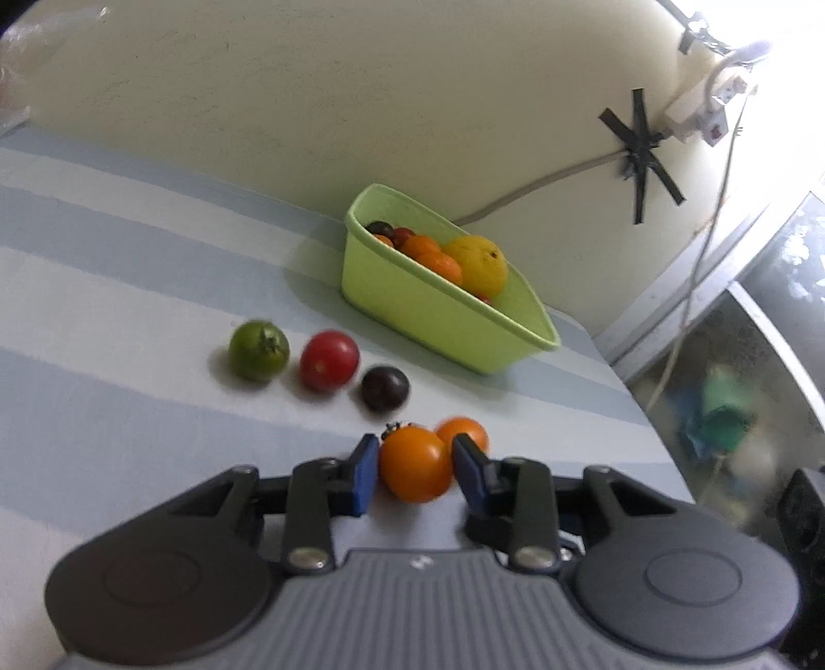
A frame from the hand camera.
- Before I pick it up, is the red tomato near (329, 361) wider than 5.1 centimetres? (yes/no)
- no
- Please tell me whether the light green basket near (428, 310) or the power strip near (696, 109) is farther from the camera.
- the power strip
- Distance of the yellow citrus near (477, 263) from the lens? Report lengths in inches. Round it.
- about 13 inches
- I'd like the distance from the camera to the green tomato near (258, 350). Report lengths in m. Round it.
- about 0.15 metres
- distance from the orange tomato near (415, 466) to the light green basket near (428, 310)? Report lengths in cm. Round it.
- about 12 centimetres
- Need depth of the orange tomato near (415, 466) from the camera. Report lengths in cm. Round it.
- about 14 centimetres
